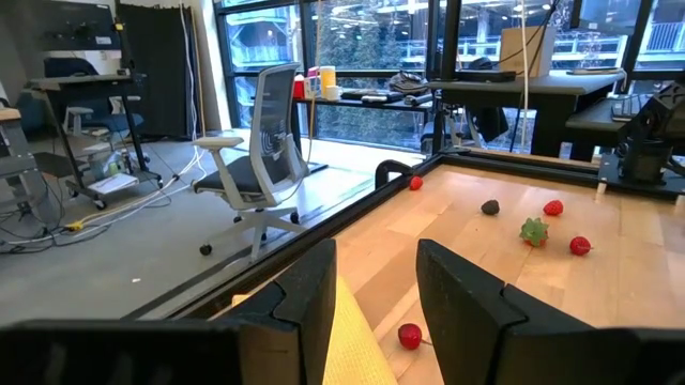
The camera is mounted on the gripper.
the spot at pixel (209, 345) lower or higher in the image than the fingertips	Lower.
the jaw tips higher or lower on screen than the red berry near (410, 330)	Higher.
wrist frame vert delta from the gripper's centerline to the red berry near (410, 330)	6.7 inches down.
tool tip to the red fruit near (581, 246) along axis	11.7 inches.
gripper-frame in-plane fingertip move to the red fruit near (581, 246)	11.5 inches to the right, then 6.2 inches down.
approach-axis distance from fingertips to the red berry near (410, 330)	6.2 inches.
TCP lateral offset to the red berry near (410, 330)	1.9 inches to the right.
